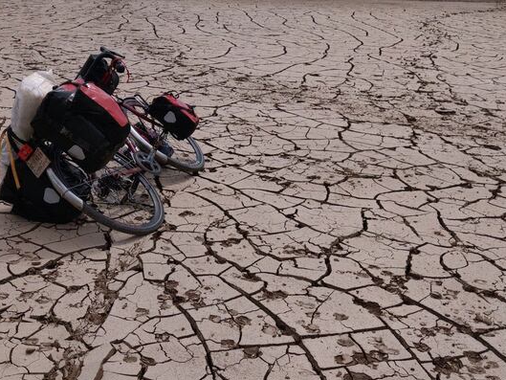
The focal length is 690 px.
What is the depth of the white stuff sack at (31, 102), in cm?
292.8
